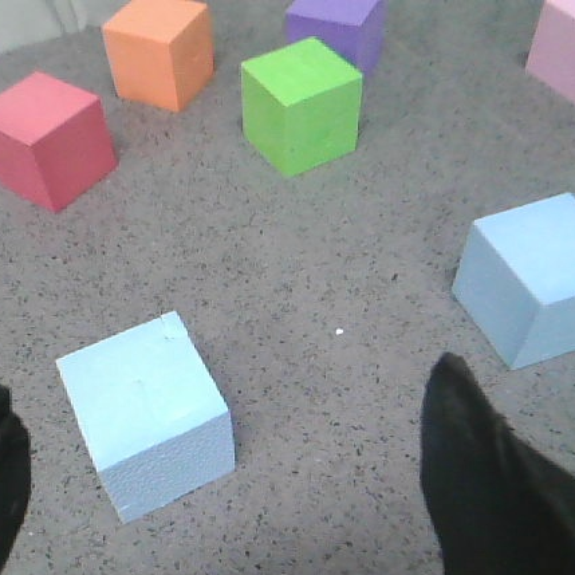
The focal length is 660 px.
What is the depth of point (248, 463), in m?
0.327
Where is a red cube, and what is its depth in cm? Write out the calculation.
Pixel: (43, 134)
Endpoints: (15, 84), (81, 193)
Size in the image = sqrt((81 - 15)^2 + (193 - 84)^2) = 127 px
Physical size: about 8.3 cm
Depth = focal length * physical size / size in the image = 660 * 8.3 / 127 = 43.1 cm
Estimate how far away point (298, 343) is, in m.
0.369
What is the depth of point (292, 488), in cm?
31.7
